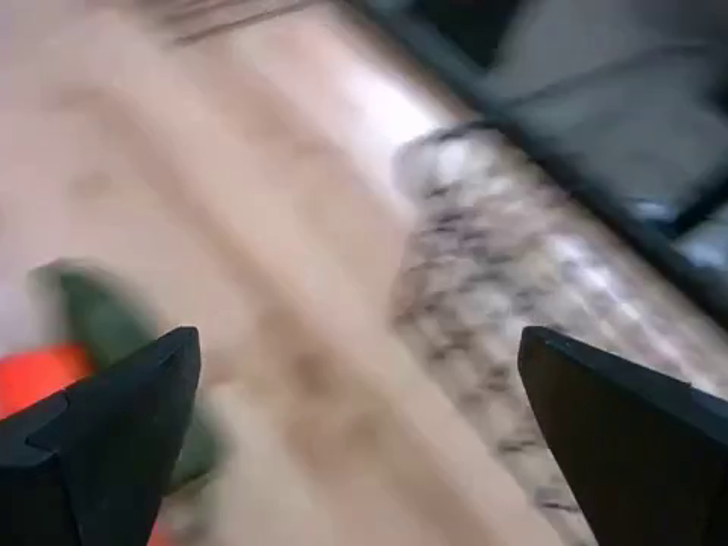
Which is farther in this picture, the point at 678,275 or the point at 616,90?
the point at 616,90

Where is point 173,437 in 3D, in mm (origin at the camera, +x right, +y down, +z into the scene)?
(-36, 31, 90)

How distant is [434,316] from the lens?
0.953 feet

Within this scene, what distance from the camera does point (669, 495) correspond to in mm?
72

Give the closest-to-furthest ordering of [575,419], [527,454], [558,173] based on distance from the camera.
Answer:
[575,419], [527,454], [558,173]

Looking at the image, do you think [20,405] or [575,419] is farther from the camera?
[20,405]

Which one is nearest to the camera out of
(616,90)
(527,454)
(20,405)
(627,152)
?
(20,405)

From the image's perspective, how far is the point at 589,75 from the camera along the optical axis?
80.72 inches

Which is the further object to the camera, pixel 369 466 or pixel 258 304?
pixel 258 304

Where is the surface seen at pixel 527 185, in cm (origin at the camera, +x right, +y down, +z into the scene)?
(11.8, -6.4, 36.9)

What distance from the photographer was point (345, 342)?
269 millimetres

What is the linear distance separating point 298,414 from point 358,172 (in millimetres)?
172

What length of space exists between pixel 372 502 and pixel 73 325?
0.158 metres

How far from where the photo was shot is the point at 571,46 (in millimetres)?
2143

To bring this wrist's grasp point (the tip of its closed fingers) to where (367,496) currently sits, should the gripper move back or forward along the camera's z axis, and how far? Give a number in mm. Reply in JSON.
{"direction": "forward", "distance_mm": 120}

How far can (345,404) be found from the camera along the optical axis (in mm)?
251

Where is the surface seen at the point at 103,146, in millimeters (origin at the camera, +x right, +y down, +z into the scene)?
(-167, -81, 302)

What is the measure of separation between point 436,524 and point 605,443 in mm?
172

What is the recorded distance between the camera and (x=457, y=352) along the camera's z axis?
11.06 inches

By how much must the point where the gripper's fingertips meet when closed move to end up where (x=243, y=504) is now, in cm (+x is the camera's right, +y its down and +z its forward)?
(-5.5, 8.5, 10.5)

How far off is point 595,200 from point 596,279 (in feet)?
0.215

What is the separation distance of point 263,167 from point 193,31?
15.4 centimetres

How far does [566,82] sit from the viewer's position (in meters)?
1.974

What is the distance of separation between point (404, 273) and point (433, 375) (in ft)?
0.212

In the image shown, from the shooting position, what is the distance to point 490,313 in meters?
0.300

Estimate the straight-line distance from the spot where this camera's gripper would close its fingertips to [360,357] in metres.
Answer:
0.159

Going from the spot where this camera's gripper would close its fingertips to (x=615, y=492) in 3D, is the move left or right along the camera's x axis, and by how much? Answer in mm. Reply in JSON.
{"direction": "right", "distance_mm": 38}
